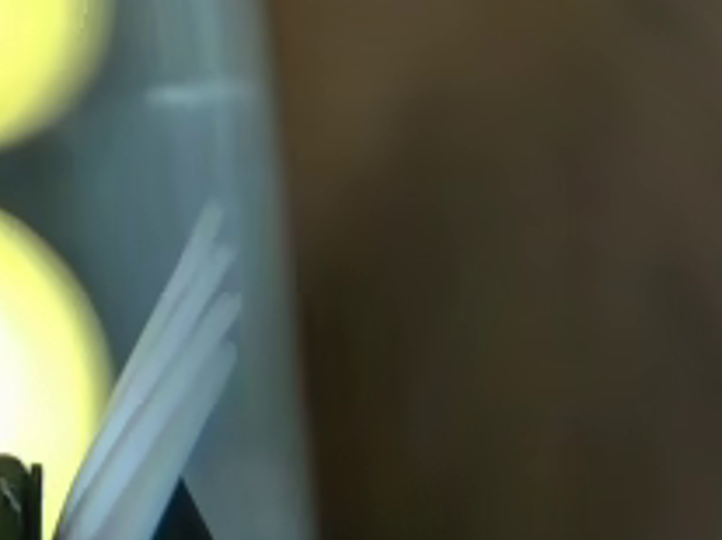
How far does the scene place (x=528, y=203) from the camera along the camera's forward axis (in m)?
0.438

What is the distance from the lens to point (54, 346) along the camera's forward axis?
0.912 feet

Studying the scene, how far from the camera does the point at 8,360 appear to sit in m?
0.285

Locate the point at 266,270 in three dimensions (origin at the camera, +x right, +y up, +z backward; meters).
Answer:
(-0.031, 0.000, -0.379)

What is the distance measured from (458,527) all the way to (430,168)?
0.418ft

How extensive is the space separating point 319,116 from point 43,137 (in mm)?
98

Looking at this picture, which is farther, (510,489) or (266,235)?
(510,489)

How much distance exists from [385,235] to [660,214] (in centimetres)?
12.5

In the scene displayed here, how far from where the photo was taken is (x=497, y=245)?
0.431 m

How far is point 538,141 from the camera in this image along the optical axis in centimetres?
43.8

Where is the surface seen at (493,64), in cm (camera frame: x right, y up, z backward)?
(4.6, 7.4, -42.3)

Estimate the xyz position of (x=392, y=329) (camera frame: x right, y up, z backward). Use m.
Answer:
(0.009, -0.020, -0.409)

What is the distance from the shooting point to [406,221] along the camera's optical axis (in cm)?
40.8

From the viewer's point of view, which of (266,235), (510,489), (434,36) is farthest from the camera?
(510,489)

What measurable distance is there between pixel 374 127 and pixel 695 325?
16.6 cm

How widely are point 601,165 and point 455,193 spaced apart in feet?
0.221

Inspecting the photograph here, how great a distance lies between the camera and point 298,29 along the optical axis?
1.237 feet

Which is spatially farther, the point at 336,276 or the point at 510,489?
the point at 510,489

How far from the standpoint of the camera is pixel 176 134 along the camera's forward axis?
1.165 ft

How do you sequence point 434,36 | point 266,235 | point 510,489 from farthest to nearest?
1. point 510,489
2. point 434,36
3. point 266,235

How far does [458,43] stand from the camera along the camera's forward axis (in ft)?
1.358

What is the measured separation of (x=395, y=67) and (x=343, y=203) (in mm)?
51

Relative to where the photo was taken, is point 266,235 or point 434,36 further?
point 434,36
